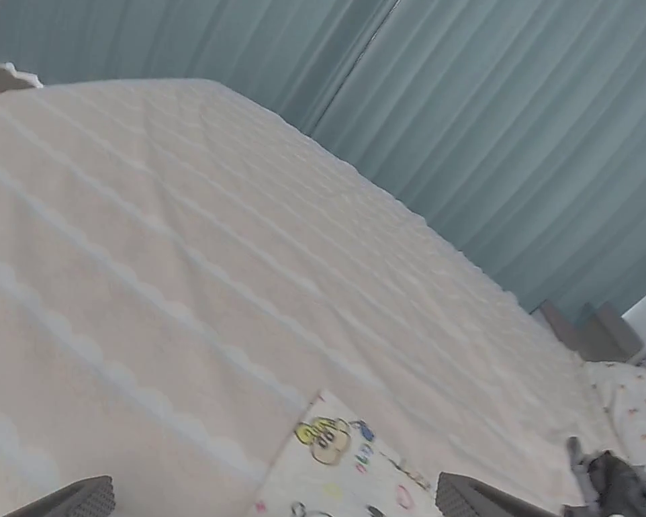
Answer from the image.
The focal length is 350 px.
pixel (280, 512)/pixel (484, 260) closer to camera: pixel (280, 512)
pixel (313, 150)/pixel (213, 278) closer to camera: pixel (213, 278)
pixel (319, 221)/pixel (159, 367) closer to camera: pixel (159, 367)
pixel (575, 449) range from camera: 51 centimetres
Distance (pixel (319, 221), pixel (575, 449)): 62 centimetres
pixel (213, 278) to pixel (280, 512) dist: 21 centimetres
